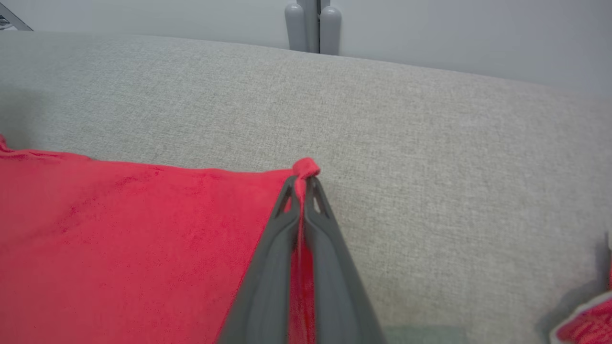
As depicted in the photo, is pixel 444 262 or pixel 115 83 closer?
pixel 444 262

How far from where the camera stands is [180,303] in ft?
0.381

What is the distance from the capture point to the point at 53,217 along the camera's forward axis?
0.459ft

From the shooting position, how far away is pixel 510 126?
0.551ft

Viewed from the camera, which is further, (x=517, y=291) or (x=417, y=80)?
(x=417, y=80)

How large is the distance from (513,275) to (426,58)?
44.5cm

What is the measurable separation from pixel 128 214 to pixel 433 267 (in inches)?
7.14

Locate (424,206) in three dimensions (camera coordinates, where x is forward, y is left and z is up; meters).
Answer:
(0.142, -0.073, -0.023)

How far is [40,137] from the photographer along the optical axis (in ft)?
0.600

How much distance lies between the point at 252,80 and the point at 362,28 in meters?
0.341

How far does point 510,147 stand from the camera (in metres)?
0.159

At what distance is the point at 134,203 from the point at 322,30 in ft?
1.463

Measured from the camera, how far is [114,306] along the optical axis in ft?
0.381

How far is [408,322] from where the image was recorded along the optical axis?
0.117 meters

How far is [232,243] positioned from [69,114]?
195 millimetres

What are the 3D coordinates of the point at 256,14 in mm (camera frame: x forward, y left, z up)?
(468, 97, 311)

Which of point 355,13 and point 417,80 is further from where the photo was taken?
point 355,13

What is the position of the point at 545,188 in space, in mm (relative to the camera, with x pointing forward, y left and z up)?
(144, -156, -13)

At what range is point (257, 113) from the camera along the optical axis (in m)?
0.181

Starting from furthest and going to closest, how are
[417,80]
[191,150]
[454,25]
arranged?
[454,25]
[417,80]
[191,150]

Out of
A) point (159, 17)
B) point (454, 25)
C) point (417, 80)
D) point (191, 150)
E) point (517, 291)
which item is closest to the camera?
point (517, 291)

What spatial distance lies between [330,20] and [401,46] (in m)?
0.145

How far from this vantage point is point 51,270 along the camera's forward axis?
12.6 cm
